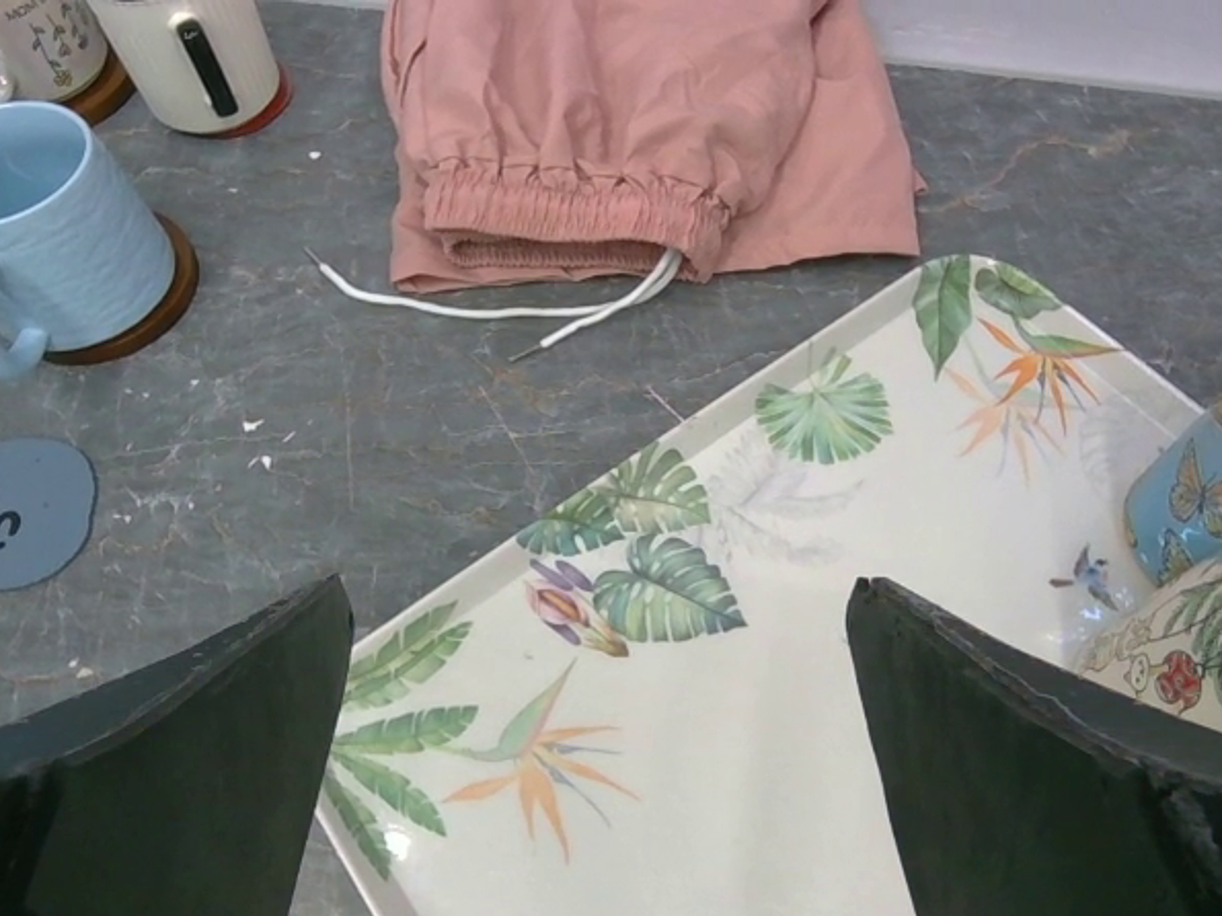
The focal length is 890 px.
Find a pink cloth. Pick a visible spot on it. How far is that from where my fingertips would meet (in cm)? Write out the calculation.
Where the fingertips would meet: pixel (596, 596), depth ≈ 15.0 cm
Pink cloth: pixel (625, 128), depth ≈ 47.7 cm
Ahead = object depth − fingertip depth = 47.7 − 15.0 = 32.7 cm
Right of the fingertips ≈ 1.2 cm
Down from the fingertips ≈ -21.5 cm
Total distance = √(ahead² + right² + down²) = √(32.7² + 1.2² + (-21.5)²) = 39.2 cm
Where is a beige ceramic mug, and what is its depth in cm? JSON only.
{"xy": [25, 46], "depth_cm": 53.4}
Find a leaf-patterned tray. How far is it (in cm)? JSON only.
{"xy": [606, 820], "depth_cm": 36.4}
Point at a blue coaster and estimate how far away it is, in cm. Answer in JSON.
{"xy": [9, 532], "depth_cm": 43.6}
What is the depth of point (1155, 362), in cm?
47.5
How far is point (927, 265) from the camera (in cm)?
48.3
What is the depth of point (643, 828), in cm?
36.2
